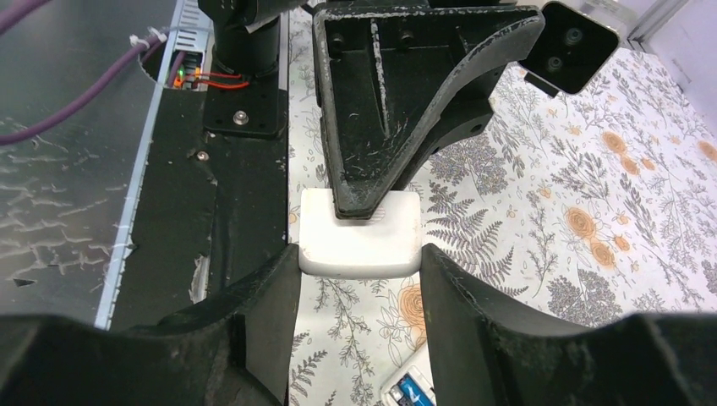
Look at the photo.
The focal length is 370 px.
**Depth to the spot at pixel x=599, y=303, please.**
374 mm

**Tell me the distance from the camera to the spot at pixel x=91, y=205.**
286 mm

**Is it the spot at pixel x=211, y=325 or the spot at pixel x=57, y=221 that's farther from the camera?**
the spot at pixel x=57, y=221

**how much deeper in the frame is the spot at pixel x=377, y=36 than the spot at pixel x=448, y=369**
51 mm

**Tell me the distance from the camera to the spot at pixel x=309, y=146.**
374 mm

